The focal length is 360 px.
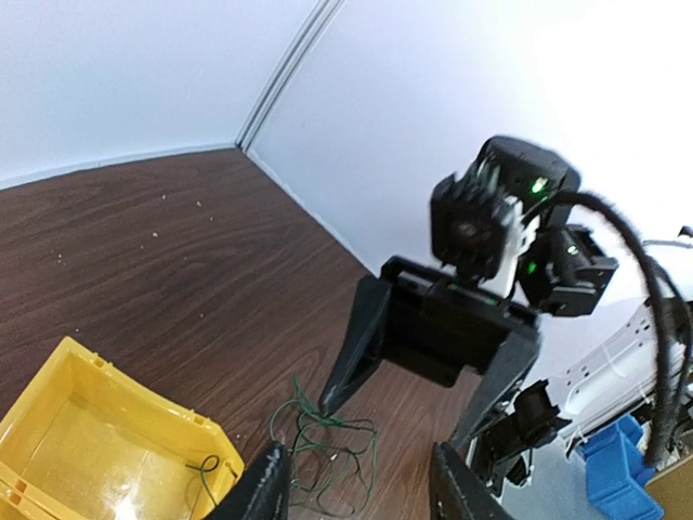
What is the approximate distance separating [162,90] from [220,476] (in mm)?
548

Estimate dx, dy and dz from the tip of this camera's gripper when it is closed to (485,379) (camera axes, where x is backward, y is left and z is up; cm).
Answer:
(-7.2, -6.2, 0.0)

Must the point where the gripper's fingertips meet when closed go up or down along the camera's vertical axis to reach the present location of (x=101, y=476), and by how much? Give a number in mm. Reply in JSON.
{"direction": "down", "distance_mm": 116}

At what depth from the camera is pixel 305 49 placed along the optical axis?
647 mm

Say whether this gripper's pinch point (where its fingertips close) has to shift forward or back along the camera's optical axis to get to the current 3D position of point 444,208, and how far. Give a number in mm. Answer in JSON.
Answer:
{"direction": "forward", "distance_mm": 61}

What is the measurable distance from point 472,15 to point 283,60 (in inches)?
15.15

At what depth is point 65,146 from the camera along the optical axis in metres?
0.39

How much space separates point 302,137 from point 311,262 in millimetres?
298

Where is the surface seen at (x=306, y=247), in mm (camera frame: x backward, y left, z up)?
(-627, 85, 41)

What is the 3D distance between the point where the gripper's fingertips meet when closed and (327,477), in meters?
0.31

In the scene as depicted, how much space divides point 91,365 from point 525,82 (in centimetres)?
70.4

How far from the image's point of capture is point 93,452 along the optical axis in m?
0.23

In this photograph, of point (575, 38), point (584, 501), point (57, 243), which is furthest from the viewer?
point (584, 501)

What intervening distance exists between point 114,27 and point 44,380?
42.1cm

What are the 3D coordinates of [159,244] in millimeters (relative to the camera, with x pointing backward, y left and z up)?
(-431, 257, 36)

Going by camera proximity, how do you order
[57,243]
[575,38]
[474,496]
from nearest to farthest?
[474,496] < [57,243] < [575,38]

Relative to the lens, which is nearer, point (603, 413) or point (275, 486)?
point (275, 486)

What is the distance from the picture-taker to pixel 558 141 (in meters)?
0.54

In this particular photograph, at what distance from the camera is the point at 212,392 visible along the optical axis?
34.5 centimetres

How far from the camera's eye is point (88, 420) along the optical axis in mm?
241

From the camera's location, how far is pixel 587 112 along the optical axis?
50.2 centimetres

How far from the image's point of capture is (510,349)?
0.17m

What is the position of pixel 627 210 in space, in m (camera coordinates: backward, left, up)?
(-0.524, -0.487, 0.109)

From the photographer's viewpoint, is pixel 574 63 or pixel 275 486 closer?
pixel 275 486

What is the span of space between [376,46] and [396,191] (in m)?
0.29

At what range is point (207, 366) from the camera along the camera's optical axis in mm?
362

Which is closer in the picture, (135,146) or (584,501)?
(135,146)
